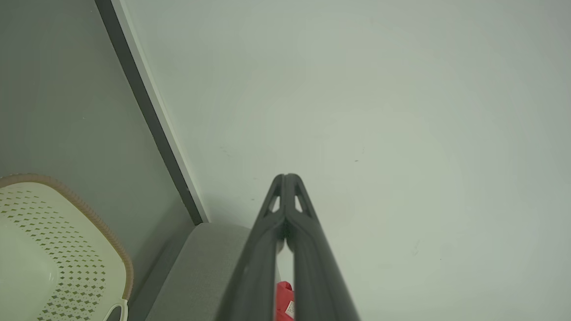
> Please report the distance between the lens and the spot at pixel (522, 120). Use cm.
About 61.2 cm.
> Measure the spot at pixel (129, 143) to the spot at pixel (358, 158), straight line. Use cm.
About 63.6 cm.
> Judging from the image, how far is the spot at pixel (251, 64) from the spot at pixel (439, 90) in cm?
About 46.2 cm.
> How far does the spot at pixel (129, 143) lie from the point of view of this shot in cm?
About 62.6 cm.
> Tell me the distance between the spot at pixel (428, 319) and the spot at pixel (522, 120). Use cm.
About 95.2 cm.
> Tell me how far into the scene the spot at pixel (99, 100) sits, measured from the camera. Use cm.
About 54.1 cm.
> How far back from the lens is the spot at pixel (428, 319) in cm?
About 103.9 cm.
